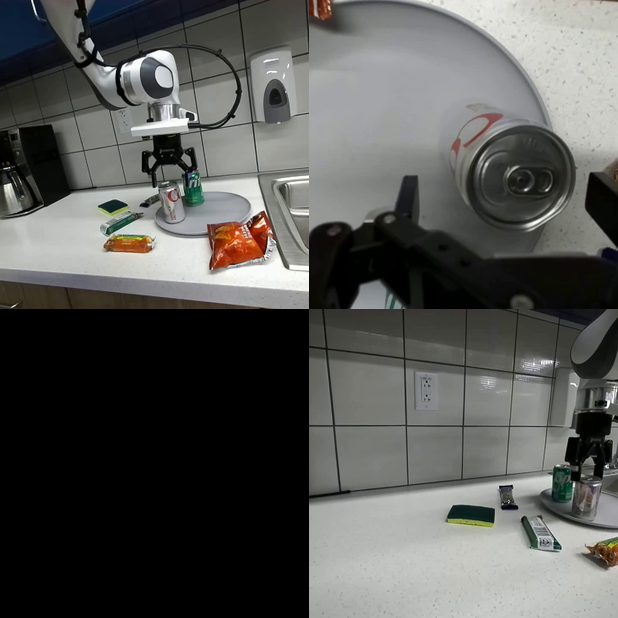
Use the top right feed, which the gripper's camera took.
**Question:** What's the z-distance of point <372, 168> from the camera, in centimetres?
**Answer:** The depth is 24.5 centimetres.

**Question:** Looking from the camera, how much further away is the round grey plate @ <329, 137> than point <564, 255>, in centimetres?
**Answer:** It's 13.5 centimetres deeper.

**Question:** Tell me the distance between the camera and point <420, 119>. (Unit: centimetres)
**Answer:** Approximately 24.3 centimetres.

**Question:** How far away does point <412, 158> sit from the point where this was shot, in centimetres?
**Answer:** Its depth is about 24.9 centimetres.

**Question:** How far from the camera would you say point <597, 33> is, in centimetres?
**Answer:** Estimated at 25.1 centimetres.

**Question:** what is distance of point <380, 139> to the camera
(Unit: centimetres)
**Answer:** It's roughly 24.1 centimetres from the lens.

